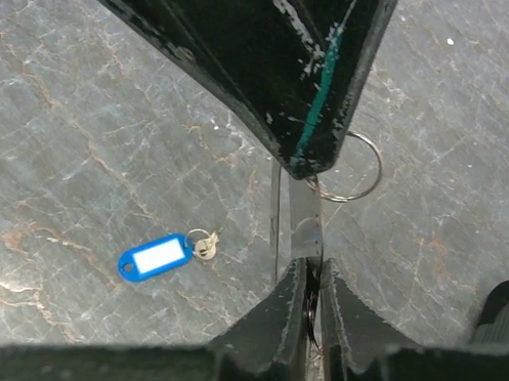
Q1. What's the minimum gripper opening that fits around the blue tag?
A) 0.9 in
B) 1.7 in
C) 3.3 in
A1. A

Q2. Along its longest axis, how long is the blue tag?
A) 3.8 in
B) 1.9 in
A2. B

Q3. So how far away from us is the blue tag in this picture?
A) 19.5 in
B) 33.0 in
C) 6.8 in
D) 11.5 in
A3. D

